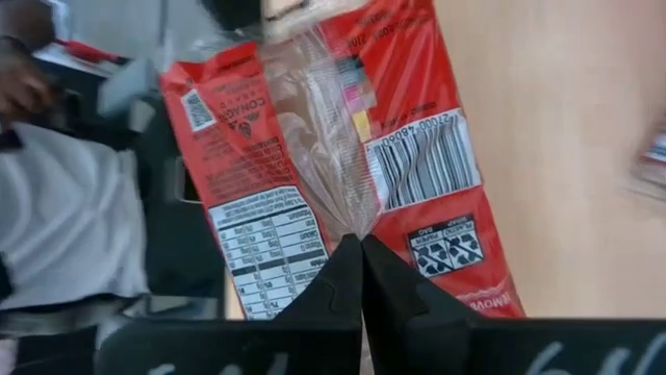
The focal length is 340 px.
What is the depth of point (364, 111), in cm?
11.2
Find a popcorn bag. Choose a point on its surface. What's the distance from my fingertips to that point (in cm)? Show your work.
Where the fingertips would meet: at (363, 246), depth ≈ 10.9 cm
Popcorn bag: at (319, 123), depth ≈ 11.3 cm
Ahead = object depth − fingertip depth = 11.3 − 10.9 = 0.4 cm
Right of the fingertips ≈ -1.4 cm
Down from the fingertips ≈ -4.0 cm
Straight-line distance = √(ahead² + right² + down²) = √(0.4² + (-1.4)² + (-4.0)²) = 4.3 cm
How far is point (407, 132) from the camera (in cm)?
11.1
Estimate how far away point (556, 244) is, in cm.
17.5
